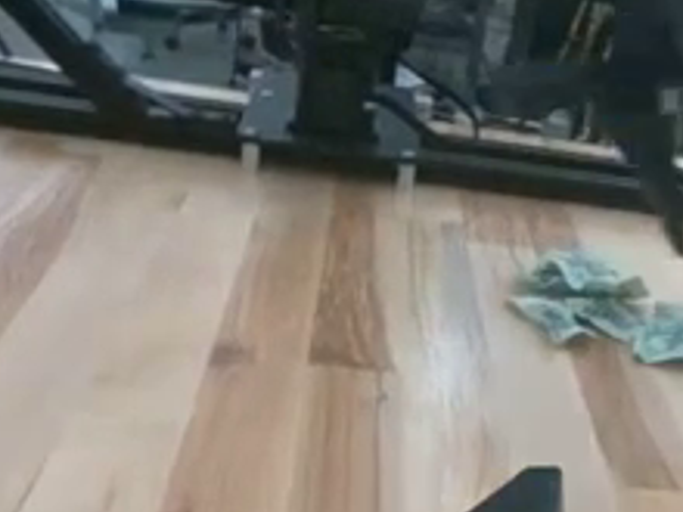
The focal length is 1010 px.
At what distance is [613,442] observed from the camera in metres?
0.436

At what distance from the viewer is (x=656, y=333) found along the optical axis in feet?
1.785

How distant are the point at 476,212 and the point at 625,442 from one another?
28.1 cm

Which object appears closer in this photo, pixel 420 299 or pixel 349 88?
pixel 420 299

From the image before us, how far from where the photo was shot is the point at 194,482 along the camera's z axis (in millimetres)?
390

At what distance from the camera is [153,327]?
19.62 inches

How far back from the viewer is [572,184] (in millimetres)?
744

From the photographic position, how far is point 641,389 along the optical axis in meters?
0.484

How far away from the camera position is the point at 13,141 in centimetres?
71.5

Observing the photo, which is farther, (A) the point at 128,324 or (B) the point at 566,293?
(B) the point at 566,293

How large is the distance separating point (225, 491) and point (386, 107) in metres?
0.423

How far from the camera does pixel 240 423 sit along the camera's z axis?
1.413ft

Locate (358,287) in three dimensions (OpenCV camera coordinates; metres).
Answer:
(0.012, 0.017, 0.566)

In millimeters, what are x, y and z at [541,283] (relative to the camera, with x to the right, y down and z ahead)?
(118, 16, 589)

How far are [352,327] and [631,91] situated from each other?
7.29 inches

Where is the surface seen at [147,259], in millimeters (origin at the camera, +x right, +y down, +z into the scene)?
(-97, 3, 571)

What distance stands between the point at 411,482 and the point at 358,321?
0.459ft

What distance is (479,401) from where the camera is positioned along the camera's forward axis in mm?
462

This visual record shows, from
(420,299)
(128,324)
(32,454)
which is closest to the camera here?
(32,454)

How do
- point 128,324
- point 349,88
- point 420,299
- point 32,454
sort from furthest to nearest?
point 349,88, point 420,299, point 128,324, point 32,454

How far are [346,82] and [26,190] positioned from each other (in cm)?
21.7
